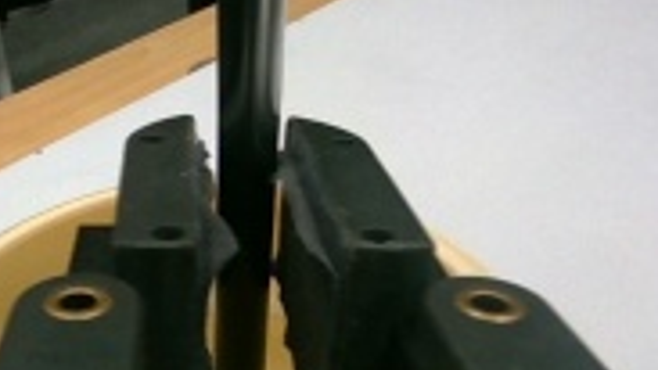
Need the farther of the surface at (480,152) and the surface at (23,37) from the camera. Between the surface at (480,152) and the surface at (23,37), the object deeper in the scene is the surface at (23,37).
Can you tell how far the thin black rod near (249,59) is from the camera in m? The thin black rod near (249,59) lies at roughly 0.09m from the camera.
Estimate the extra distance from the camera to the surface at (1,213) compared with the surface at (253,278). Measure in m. The surface at (1,213) is more remote from the camera than the surface at (253,278) by 0.20m.
